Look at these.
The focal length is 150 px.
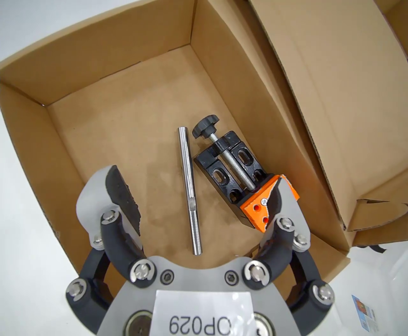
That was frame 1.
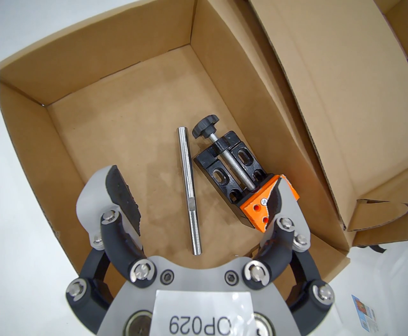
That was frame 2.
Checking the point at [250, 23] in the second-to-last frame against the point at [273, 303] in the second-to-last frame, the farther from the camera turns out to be the point at [250, 23] in the second-to-last frame.
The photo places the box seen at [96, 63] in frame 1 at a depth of 16.0 cm.
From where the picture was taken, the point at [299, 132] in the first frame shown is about 14.1 cm away.
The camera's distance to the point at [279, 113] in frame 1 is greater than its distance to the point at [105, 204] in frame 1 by 5.4 cm.
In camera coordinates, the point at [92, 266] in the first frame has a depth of 7.2 cm.
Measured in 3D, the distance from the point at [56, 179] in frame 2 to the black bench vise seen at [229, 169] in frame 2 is 17.7 cm.
